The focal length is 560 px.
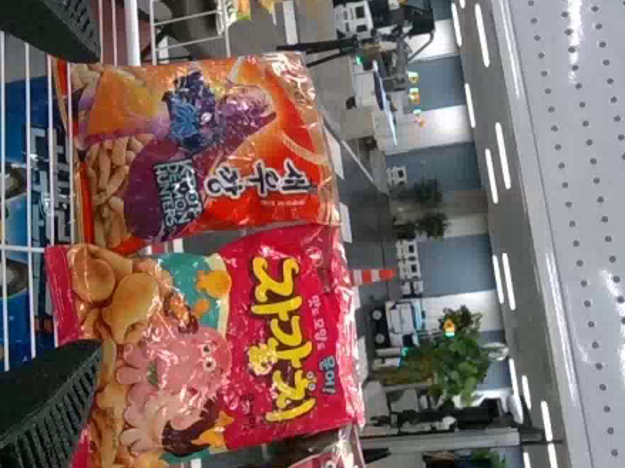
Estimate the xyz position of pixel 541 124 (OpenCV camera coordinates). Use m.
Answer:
(0.185, -0.089, 0.444)

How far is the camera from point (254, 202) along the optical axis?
464 millimetres

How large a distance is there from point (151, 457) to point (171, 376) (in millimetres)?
59

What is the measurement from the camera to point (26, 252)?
0.468 meters

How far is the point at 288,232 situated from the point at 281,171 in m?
0.052

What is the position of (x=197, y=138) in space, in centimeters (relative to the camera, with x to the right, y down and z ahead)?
(-9.2, -7.7, 44.7)

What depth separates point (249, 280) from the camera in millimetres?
445

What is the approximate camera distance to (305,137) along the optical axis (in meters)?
0.483

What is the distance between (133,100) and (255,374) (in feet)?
0.774

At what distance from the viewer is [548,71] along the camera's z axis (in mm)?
448

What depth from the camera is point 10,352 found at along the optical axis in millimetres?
457

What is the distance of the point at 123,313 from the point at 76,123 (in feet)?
0.514

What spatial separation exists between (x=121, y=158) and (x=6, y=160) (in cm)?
12.0

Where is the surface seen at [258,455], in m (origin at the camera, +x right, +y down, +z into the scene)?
(-0.044, 0.179, 0.464)

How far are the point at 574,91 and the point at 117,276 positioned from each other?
38.2cm

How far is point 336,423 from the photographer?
46.0 cm

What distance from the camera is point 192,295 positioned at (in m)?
0.420

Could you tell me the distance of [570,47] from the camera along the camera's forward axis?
0.447m
